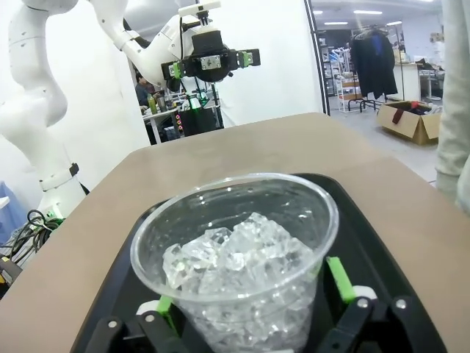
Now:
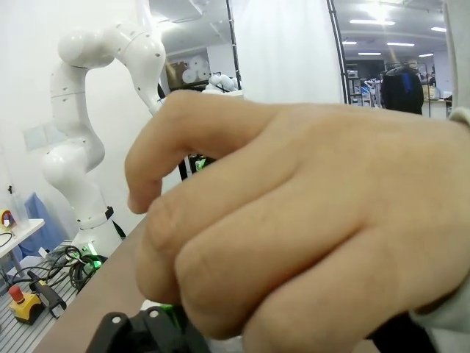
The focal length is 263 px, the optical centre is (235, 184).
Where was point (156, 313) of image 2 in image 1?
on the gripper
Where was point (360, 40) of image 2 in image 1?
[326, 8]
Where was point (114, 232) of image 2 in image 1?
[80, 190]
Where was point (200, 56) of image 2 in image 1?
hidden
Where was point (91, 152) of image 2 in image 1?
[52, 102]
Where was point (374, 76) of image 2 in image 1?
[341, 45]
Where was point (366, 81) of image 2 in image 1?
[333, 50]
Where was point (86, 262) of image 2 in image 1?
[52, 229]
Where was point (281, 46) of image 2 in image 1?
[248, 9]
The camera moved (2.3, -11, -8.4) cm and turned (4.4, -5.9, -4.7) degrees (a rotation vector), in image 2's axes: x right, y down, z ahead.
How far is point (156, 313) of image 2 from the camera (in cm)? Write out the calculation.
In image 1: it moves with the camera, so can't triangulate
Depth by eye: about 9.5 cm
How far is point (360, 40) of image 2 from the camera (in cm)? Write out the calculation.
In image 1: (326, 8)
Lens distortion: too large to triangulate
Depth by eye: about 443.7 cm
